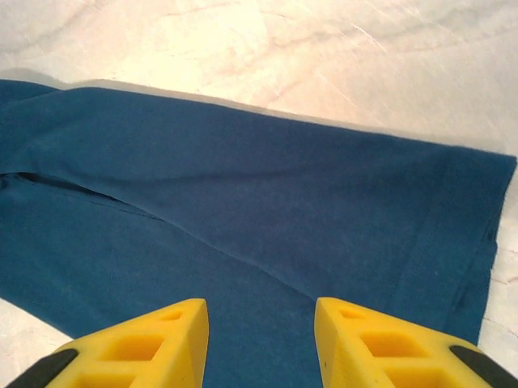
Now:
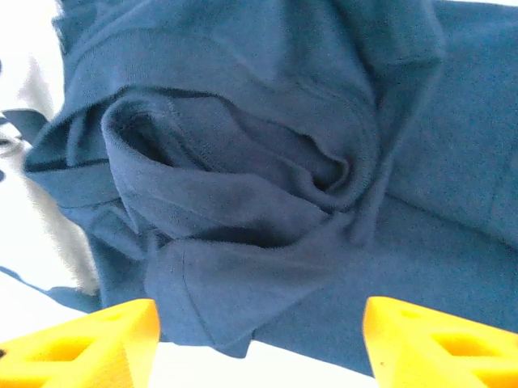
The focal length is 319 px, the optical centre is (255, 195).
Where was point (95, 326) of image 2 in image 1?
on the gripper
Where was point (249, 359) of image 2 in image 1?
out of view
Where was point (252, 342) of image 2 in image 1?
out of view
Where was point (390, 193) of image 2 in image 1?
hidden
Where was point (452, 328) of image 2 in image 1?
on the gripper
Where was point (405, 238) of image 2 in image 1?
hidden
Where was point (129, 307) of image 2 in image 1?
on the gripper
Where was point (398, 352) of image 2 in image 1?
on the gripper
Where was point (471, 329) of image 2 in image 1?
on the gripper
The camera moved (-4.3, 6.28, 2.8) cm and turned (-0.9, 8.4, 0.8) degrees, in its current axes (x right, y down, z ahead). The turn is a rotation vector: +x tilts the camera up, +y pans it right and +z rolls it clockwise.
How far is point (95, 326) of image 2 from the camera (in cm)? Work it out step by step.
Same point in image 1: it moves with the camera, so can't triangulate
Depth ≈ 7.3 cm
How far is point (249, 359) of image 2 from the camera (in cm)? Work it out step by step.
Same point in image 1: out of view, so can't triangulate
Depth ≈ 18.0 cm
